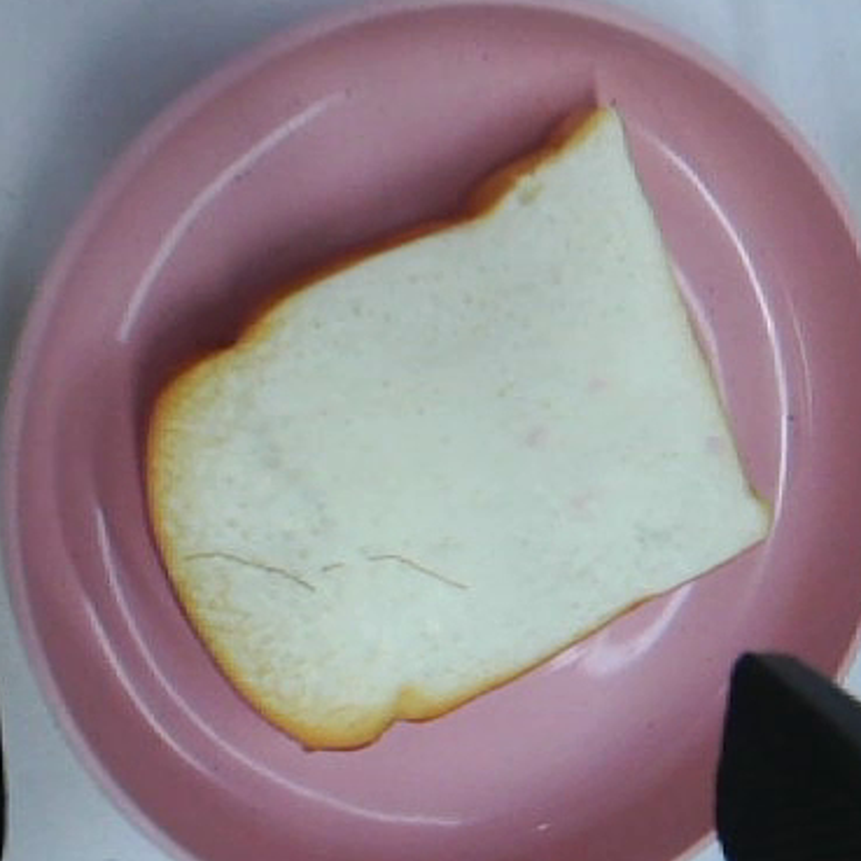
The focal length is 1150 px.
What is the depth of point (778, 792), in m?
0.11
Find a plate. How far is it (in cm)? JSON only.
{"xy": [495, 817], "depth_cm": 29.1}
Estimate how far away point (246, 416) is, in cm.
24.0
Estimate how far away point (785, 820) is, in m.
0.11
